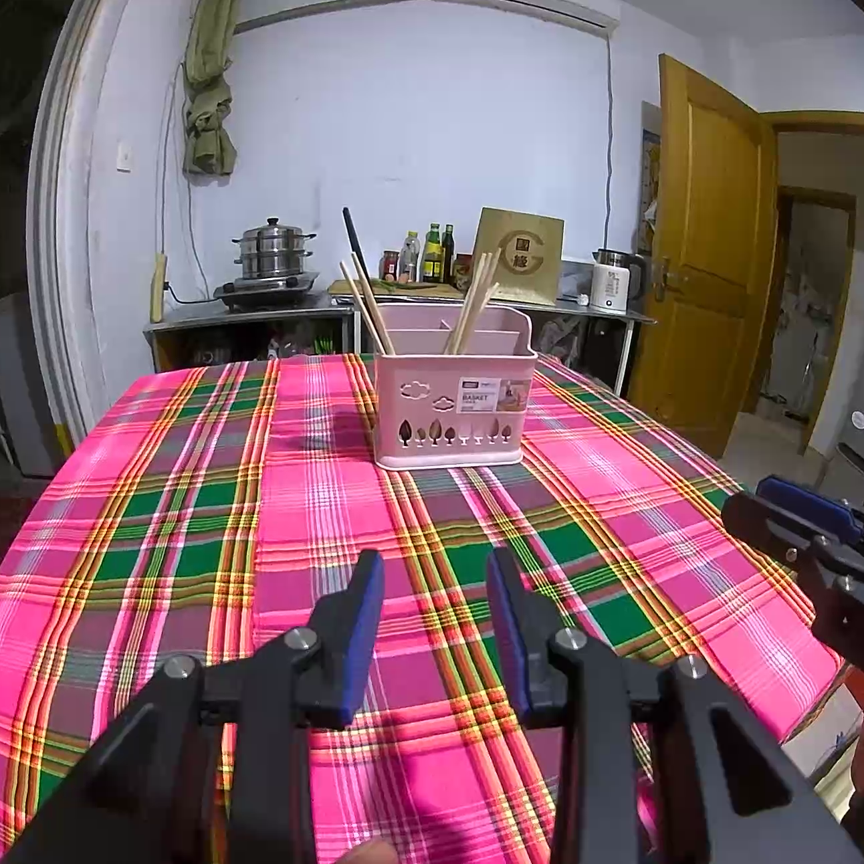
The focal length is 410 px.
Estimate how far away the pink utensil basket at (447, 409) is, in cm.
37.0
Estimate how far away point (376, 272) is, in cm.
159.8
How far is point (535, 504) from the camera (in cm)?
34.3
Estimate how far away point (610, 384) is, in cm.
157.5
